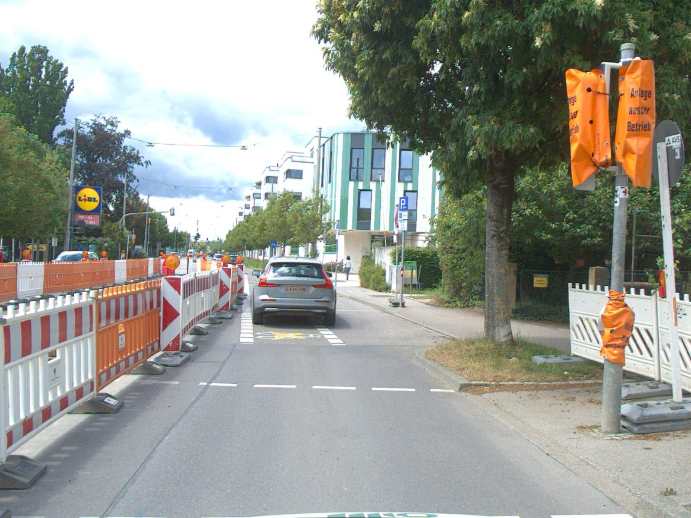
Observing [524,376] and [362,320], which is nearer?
[524,376]

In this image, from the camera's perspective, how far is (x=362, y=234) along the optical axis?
62.4 m

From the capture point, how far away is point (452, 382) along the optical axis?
8691 millimetres

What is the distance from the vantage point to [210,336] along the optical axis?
12.9 m

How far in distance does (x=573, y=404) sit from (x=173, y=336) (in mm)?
5473

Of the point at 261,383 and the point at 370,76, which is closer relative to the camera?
the point at 261,383

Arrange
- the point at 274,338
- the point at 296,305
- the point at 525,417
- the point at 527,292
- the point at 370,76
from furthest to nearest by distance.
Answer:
1. the point at 527,292
2. the point at 296,305
3. the point at 274,338
4. the point at 370,76
5. the point at 525,417

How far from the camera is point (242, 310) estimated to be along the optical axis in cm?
1962

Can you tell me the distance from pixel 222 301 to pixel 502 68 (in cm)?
1062

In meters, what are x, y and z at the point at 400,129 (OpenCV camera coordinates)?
(0.99, -2.21, 12.47)

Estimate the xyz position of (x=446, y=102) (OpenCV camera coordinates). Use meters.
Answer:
(1.41, -2.09, 9.75)

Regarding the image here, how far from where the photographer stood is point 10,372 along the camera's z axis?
4719 millimetres

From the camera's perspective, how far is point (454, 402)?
752 cm

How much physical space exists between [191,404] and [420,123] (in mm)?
6863

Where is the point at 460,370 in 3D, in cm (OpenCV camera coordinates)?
(149, 138, 910)

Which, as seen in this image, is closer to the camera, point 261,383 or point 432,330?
point 261,383

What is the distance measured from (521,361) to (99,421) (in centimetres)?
572

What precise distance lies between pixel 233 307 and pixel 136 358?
11243mm

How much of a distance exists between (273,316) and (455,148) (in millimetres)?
6715

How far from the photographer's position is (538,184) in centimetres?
1822

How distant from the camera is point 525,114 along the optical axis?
8.47 metres

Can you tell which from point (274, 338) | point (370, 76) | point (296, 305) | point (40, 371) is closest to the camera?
point (40, 371)

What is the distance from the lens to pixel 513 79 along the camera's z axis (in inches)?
297
